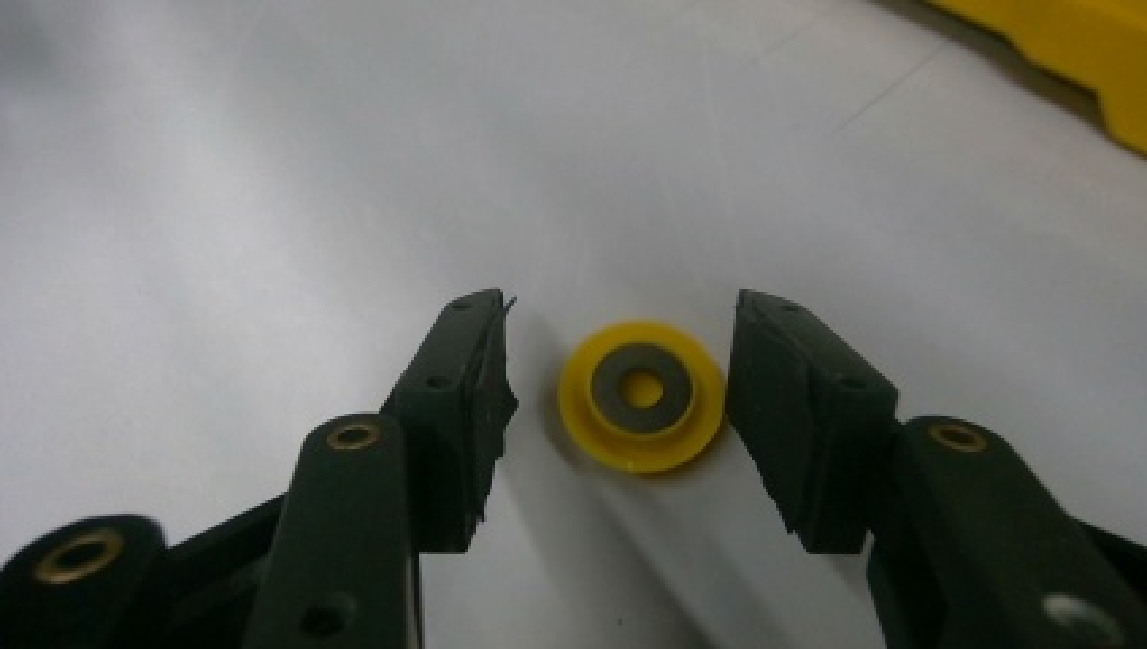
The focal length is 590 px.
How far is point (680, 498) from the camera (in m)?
0.104
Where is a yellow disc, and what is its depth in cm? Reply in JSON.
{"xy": [656, 450], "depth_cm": 10.3}
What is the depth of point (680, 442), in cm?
10.3
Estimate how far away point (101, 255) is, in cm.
14.4
